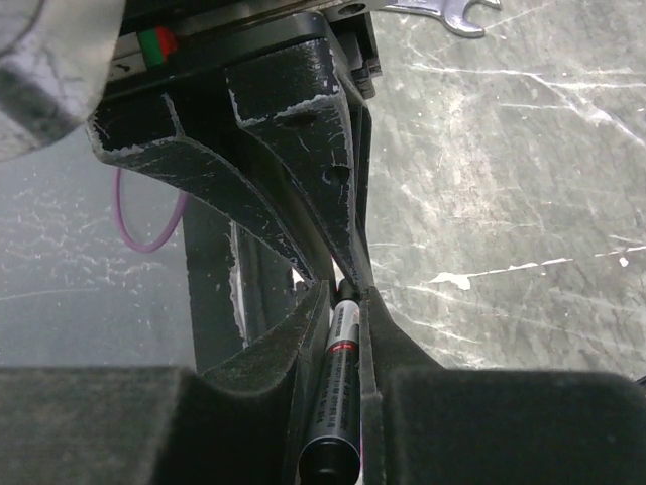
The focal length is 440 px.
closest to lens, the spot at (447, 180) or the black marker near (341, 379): the black marker near (341, 379)
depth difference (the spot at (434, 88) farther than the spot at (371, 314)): 10.8 inches
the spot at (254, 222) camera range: 5.5 inches
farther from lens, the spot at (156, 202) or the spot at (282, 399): the spot at (156, 202)
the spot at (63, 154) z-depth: 20.0 inches
